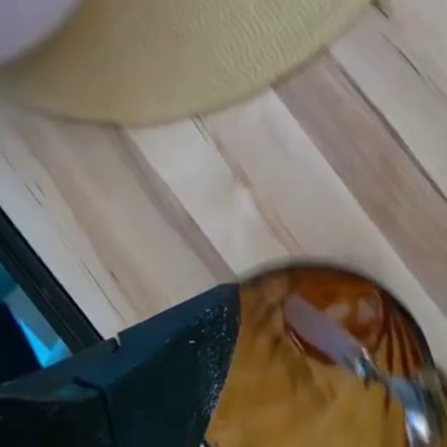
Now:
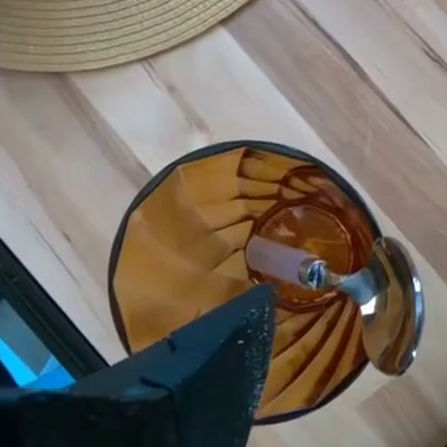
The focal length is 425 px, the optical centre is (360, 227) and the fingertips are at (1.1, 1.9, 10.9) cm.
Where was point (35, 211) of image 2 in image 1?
[85, 250]
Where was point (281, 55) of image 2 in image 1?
[326, 121]
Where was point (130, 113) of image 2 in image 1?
[179, 165]
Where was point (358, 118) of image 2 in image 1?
[394, 184]
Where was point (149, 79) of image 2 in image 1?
[200, 135]
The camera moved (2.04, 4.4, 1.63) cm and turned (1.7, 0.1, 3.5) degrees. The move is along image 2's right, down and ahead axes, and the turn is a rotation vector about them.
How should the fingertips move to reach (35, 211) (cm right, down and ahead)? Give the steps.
Same point in image 1: (85, 250)
Lens distortion: small
Corrected for the turn = (85, 250) rotated by (-1.7, -0.1, -3.5) degrees = (86, 280)
Disparity in y = 280 - 211 = 69 px
Pixels from centre = 280 - 227 = 53 px
Depth = (focal length * move down - pixels from centre * move ahead) / disparity = (425 * 4.4 - 53 * 1.63) / 69 = (1870 - 86.39) / 69 = 1783.61 / 69 = 25.8 cm
Right of the camera ≈ -20.0 cm
Down from the camera ≈ -1.0 cm
Offset = (right, down, depth) - fingertips = (-20.0, -1.0, 25.8) - (1.1, 1.9, 10.9) = (-21.1, -2.9, 14.9) cm
Is that point where the fingertips would close? no
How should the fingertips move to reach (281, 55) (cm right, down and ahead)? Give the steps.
Same point in image 1: (326, 121)
Lens distortion: small
Corrected for the turn = (326, 121) rotated by (-1.7, -0.1, -3.5) degrees = (320, 137)
Disparity in y = 137 - 55 = 82 px
Pixels from centre = 137 - 227 = -90 px
Depth = (focal length * move down - pixels from centre * move ahead) / disparity = (425 * 4.4 - (-90) * 1.63) / 82 = (1870 - (-146.7)) / 82 = 2016.7 / 82 = 24.6 cm
Right of the camera = (x - centre x) * depth / focal length = (281 - 360) * 24.6 / 425 = -4.6 cm
Down from the camera = (y - centre y) * depth / focal length = (55 - 227) * 24.6 / 425 = -10.0 cm
Offset = (right, down, depth) - fingertips = (-4.6, -10.0, 24.6) - (1.1, 1.9, 10.9) = (-5.7, -11.9, 13.7) cm
Is that point where the fingertips would close? no
